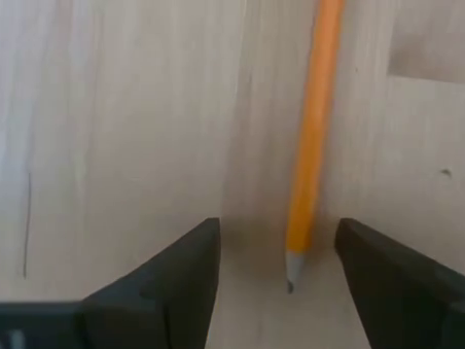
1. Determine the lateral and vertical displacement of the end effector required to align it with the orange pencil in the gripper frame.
0.1 inches to the right, 0.6 inches up.
